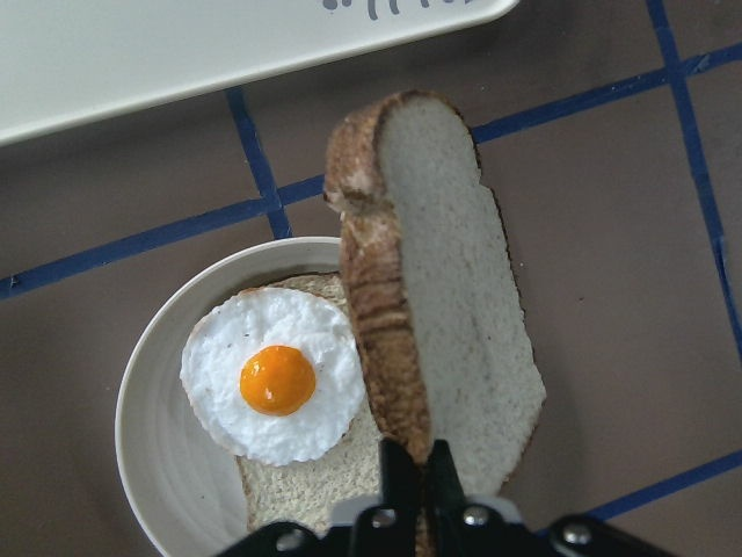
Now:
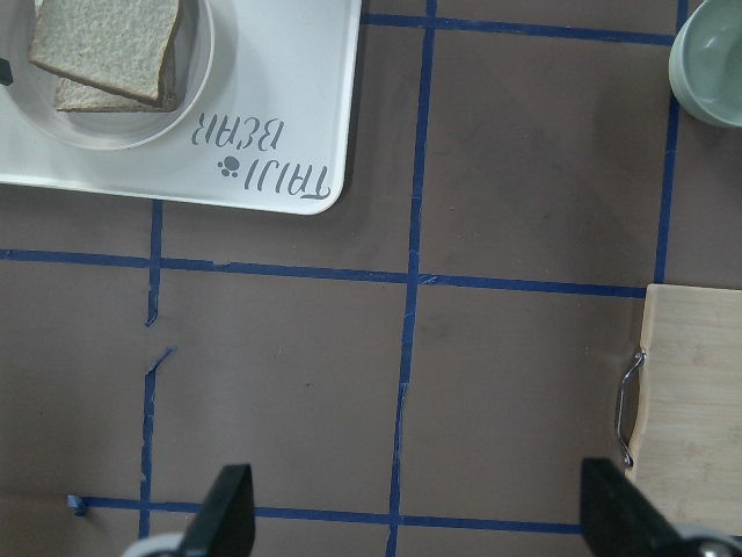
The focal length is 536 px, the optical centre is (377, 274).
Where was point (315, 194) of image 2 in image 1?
out of view
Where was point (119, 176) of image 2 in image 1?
[155, 75]
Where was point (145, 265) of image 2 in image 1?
[257, 209]
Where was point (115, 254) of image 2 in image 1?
[199, 211]
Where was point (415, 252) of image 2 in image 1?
[665, 28]
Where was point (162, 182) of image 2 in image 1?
[232, 58]
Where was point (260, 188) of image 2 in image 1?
[396, 10]
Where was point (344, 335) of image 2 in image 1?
[608, 200]
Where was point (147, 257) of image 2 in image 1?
[255, 194]
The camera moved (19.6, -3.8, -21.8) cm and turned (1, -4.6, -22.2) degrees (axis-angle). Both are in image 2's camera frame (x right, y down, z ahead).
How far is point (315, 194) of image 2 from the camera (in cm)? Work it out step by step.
In image 1: out of view, so can't triangulate
Depth by eye ≈ 50.8 cm
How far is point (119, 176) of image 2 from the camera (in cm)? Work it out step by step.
In image 1: (155, 75)
Lens distortion: small
With the camera's turn undone = (155, 75) rotated by (-1, 4.6, 22.2) degrees = (290, 31)
Shift in x = 290 - 119 = 171 px
Pixels from centre = 290 - 377 = -87 px
Depth = (focal length × move right - pixels from centre × move ahead) / shift = (536 × 19.6 - (-87) × (-21.8)) / 171 = (10505.6 - 1896.6) / 171 = 8609 / 171 = 50.3 cm
